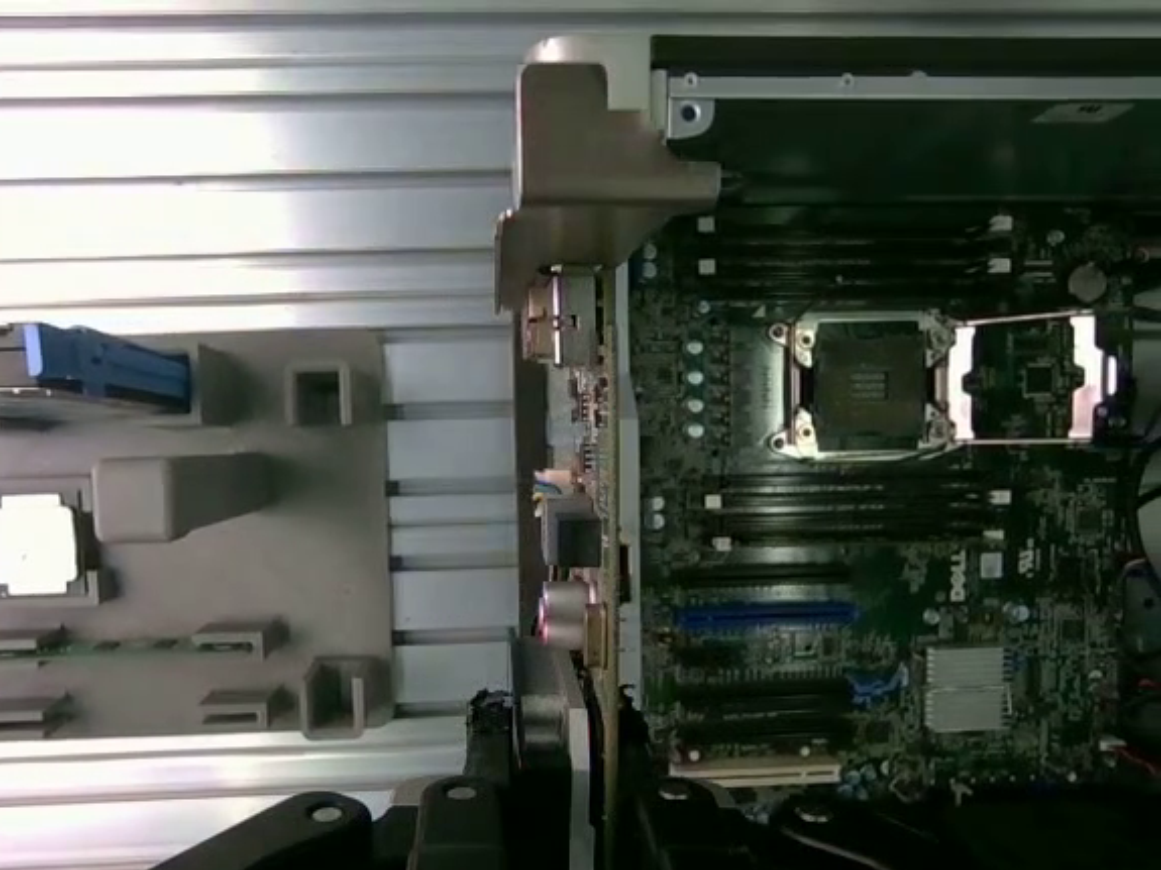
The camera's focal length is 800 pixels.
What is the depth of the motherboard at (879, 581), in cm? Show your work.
Real size ≈ 30.5 cm
Opposite edges: (879, 208), (879, 796)
Size in pixels = 796 − 208 = 588 px
Distance = focal length × real size / size in pixels = 800 × 30.5 / 588 = 41.5 cm
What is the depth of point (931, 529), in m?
0.408
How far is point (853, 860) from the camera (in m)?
0.092
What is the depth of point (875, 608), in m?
0.412
